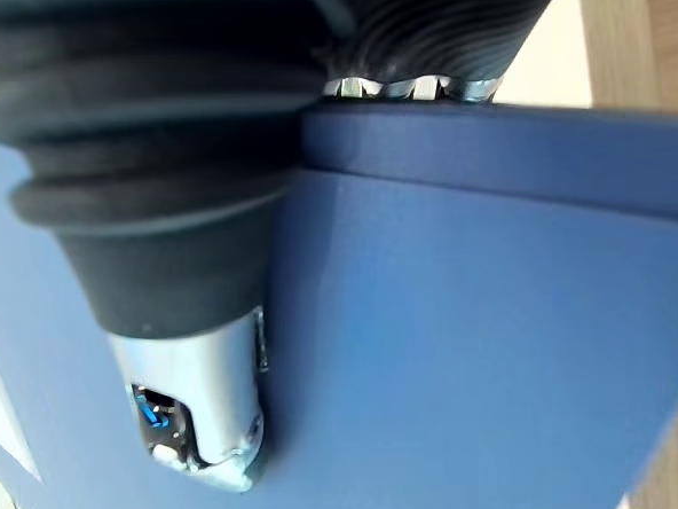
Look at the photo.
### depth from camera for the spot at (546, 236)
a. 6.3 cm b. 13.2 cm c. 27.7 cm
a. 6.3 cm

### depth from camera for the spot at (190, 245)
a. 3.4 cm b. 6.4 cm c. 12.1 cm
b. 6.4 cm

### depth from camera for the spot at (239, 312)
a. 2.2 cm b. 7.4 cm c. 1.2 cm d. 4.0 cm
b. 7.4 cm

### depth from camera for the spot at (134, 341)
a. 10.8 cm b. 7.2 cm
b. 7.2 cm

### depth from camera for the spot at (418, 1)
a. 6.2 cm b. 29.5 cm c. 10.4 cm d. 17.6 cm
a. 6.2 cm

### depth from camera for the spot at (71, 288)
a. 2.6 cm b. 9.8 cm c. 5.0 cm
b. 9.8 cm

